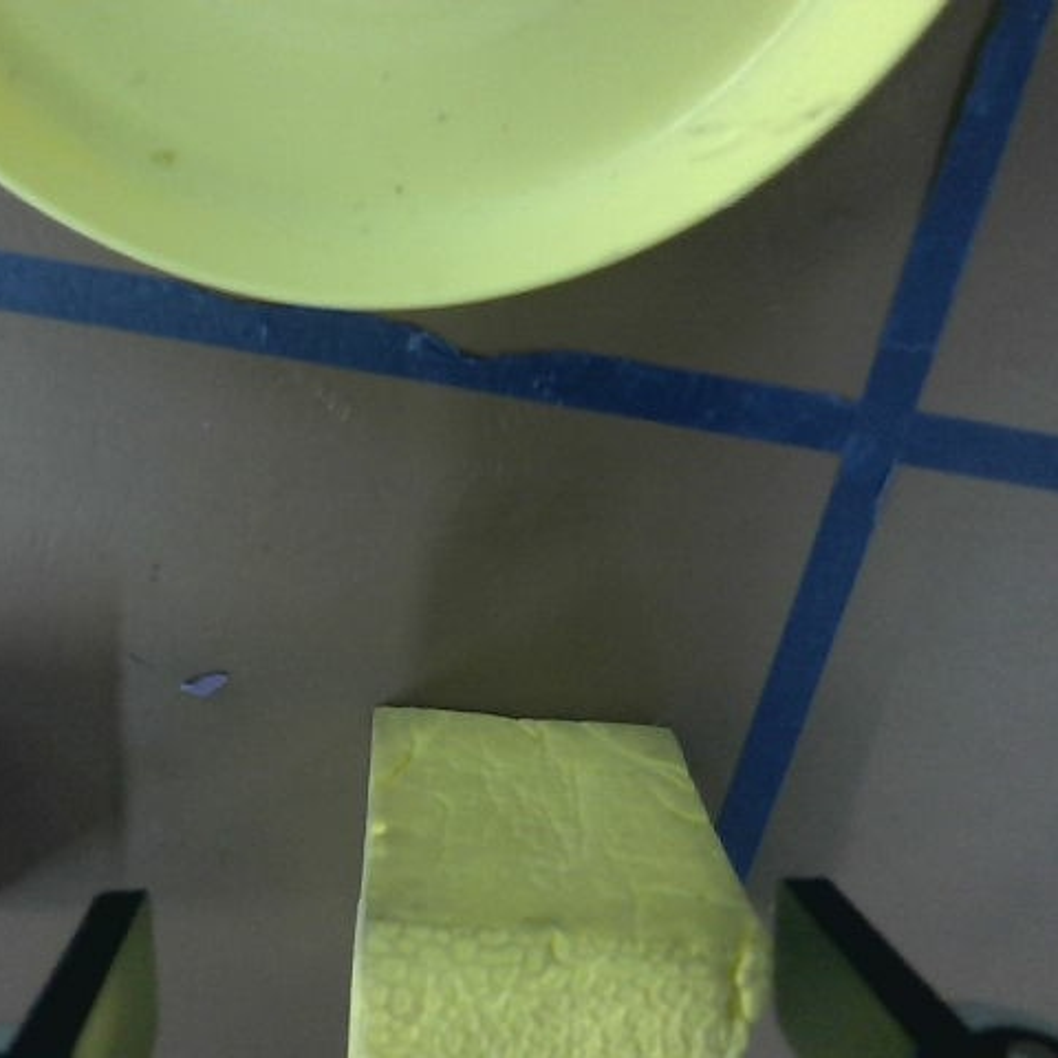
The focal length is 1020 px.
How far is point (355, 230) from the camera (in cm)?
15.9
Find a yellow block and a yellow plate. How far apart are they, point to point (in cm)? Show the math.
Yellow block: at (554, 902), depth ~ 14.7 cm
Yellow plate: at (318, 153), depth ~ 15.9 cm
Gap across the image ~ 11.8 cm
Depth gap = 15.9 - 14.7 = 1.2 cm
Straight-line distance = sqrt(gap across the image**2 + depth gap**2) = sqrt(11.8**2 + 1.2**2) = 11.9 cm
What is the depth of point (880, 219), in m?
0.167
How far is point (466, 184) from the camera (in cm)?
15.9
